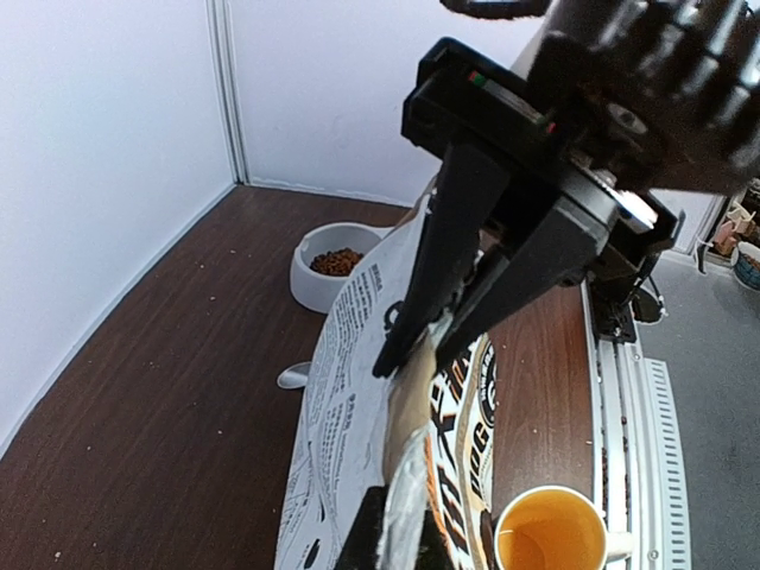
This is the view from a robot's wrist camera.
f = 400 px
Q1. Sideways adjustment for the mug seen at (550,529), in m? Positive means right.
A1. 0.138

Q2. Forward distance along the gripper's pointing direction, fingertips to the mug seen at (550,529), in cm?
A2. 12.1

